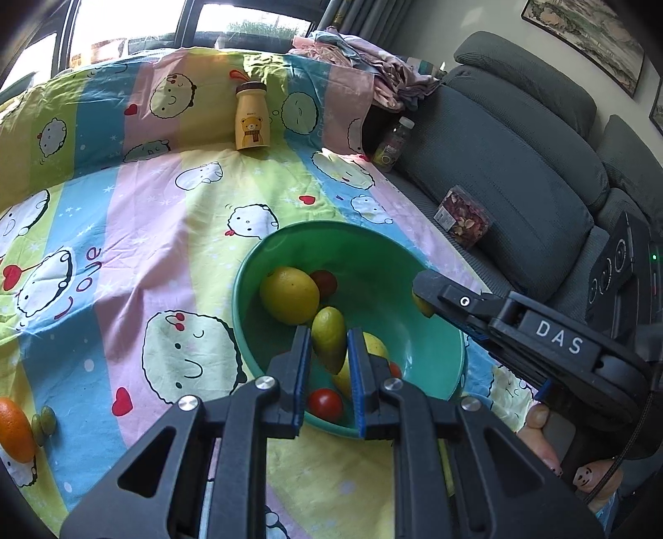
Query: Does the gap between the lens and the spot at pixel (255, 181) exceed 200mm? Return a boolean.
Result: True
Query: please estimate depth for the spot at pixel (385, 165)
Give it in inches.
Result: 24.7in.
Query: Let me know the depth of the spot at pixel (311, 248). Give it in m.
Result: 0.262m.
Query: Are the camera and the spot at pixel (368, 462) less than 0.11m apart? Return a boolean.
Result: False
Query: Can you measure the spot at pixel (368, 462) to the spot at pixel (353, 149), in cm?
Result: 66.7cm.
